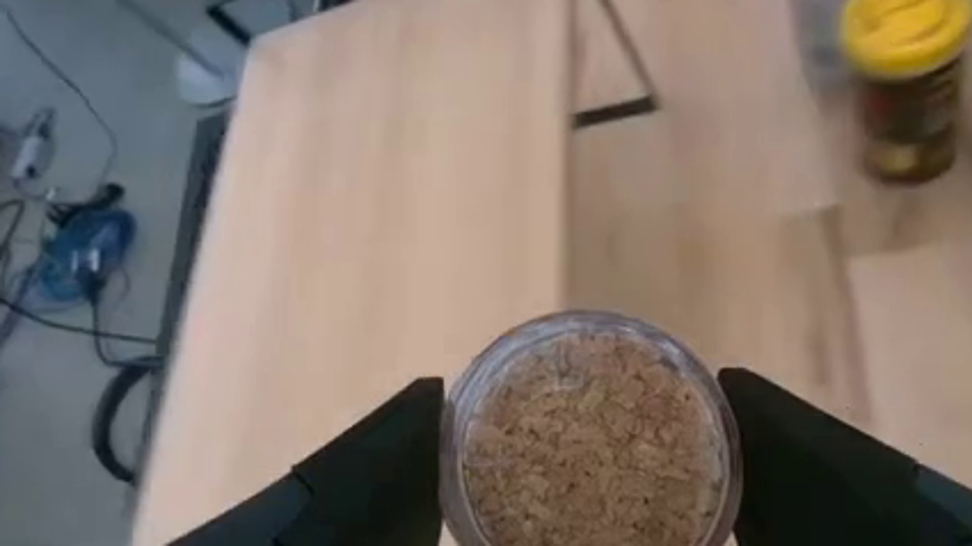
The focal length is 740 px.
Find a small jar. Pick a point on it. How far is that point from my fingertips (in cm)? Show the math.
Where the fingertips would meet: pixel (591, 408), depth ≈ 11.0 cm
Small jar: pixel (911, 10), depth ≈ 29.8 cm
Forward = object depth - fingertip depth = 29.8 - 11.0 = 18.8 cm
Right of the fingertips ≈ 14.8 cm
Down from the fingertips ≈ -12.8 cm
Distance = √(forward² + right² + down²) = √(18.8² + 14.8² + (-12.8)²) = 27.1 cm
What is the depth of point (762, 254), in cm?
39.9
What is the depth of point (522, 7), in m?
0.339
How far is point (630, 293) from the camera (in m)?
0.424
